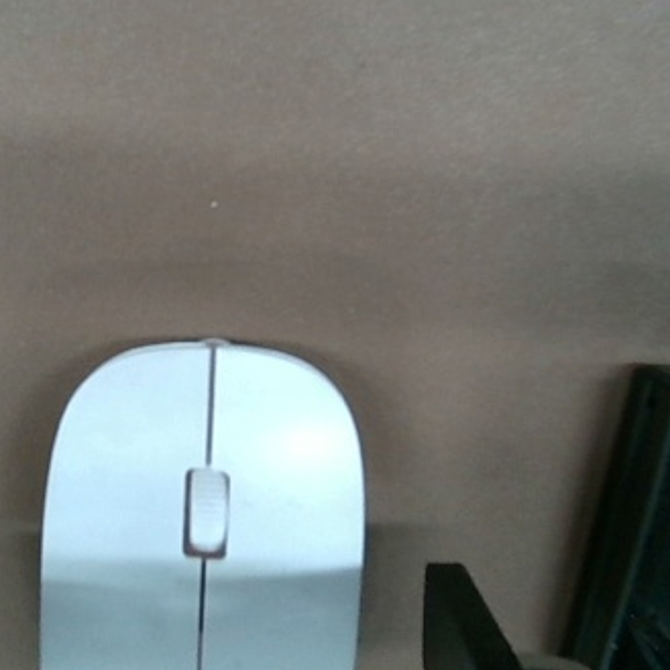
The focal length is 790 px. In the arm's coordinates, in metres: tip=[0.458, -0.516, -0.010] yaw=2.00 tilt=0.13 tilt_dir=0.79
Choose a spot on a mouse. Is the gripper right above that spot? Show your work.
Mouse: at (202, 601)
Going straight down, the gripper lands at: (203, 614)
Gap right in the picture: about 0.001 m
Gap up in the picture: about 0.021 m
Picture right, in the arm's axes = (cos(yaw), sin(yaw)) = (cos(2.00), sin(2.00)) = (-0.416, 0.909)
Picture up, in the arm's axes = (-sin(yaw), cos(yaw)) = (-0.909, -0.416)
Move = gap right * picture right + gap up * picture up = 0.001 * (-0.416, 0.909) + 0.021 * (-0.909, -0.416) = (-0.020, -0.008) m
Goal = tip + move = (0.458, -0.516) + (-0.020, -0.008) = (0.438, -0.524) m
Distance to move = sqrt((-0.020)^2 + (-0.008)^2) = 0.022 m
Lined up (within 0.02 m)? 0.022 >= 0.02, so no
